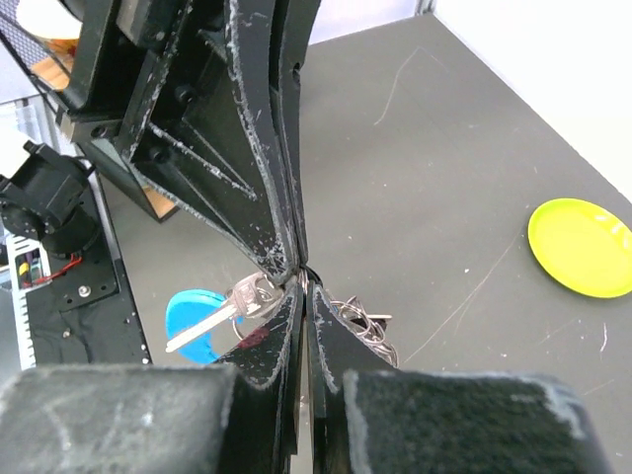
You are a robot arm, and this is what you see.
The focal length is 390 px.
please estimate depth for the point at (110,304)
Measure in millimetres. 470 mm
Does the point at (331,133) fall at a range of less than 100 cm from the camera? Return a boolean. true
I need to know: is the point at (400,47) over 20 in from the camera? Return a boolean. true
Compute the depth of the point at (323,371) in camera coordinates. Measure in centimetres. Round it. 7 cm
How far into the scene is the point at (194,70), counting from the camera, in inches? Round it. 5 in
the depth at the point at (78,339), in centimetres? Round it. 44 cm
